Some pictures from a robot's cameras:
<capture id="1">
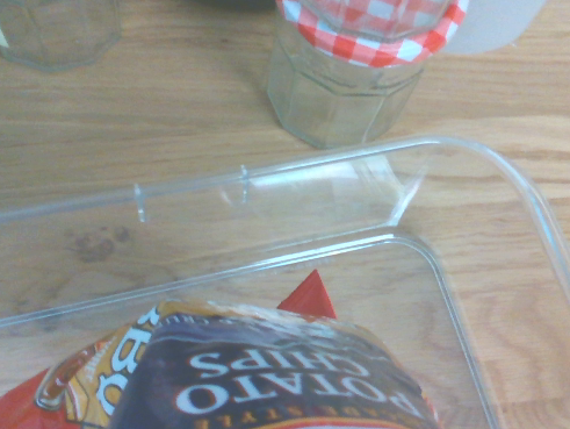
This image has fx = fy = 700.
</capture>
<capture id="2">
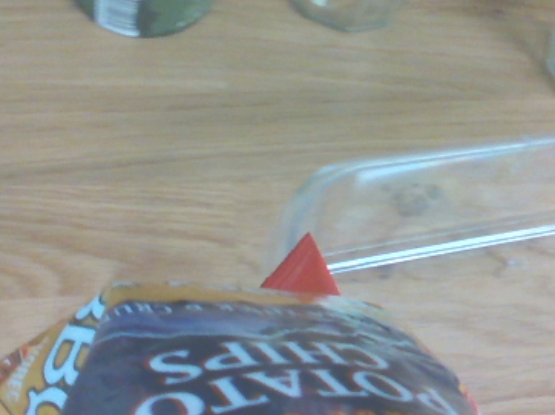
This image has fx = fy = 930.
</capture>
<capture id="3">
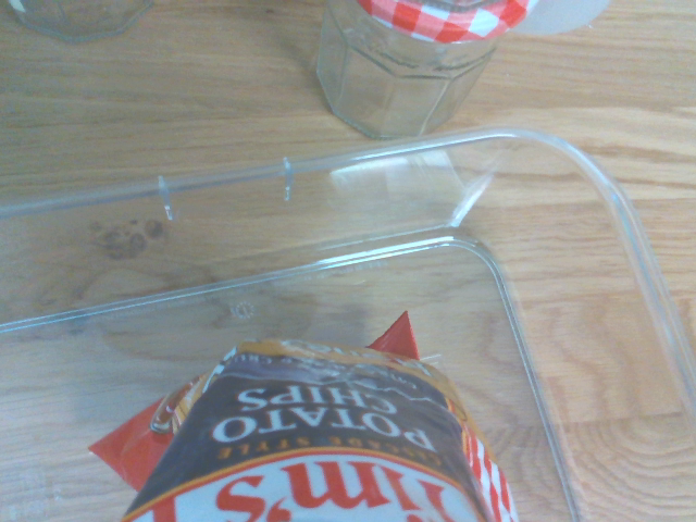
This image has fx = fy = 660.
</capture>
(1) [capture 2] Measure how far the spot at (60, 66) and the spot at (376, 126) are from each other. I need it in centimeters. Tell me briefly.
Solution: I'd say 15.2 centimetres.
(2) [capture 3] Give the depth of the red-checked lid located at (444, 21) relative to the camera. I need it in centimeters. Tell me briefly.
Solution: Around 23.5 centimetres.
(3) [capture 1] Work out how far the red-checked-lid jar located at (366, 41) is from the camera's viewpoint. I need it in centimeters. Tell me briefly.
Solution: Roughly 29.3 centimetres.
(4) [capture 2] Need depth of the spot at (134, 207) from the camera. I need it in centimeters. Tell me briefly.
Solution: Somewhere near 40.8 centimetres.
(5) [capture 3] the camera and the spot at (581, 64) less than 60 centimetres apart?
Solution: Yes
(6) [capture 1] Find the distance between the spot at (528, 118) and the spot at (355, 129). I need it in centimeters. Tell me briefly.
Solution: roughly 11.4 centimetres
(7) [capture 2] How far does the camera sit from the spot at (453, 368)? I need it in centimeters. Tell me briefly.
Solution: That's 40.8 centimetres.
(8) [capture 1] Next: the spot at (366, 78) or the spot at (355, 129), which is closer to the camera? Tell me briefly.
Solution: The spot at (366, 78) sits closer.
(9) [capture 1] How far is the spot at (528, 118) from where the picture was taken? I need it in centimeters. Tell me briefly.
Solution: Roughly 40.7 centimetres from the viewpoint.
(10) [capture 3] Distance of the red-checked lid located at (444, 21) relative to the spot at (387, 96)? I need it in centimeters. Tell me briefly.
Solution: They're about 5.8 centimetres apart.
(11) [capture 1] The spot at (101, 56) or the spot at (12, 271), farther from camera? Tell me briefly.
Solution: The spot at (101, 56), by depth.
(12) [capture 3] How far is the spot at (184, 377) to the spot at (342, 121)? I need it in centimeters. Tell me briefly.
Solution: I get 14.2 centimetres.
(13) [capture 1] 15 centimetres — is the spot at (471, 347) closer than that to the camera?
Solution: No
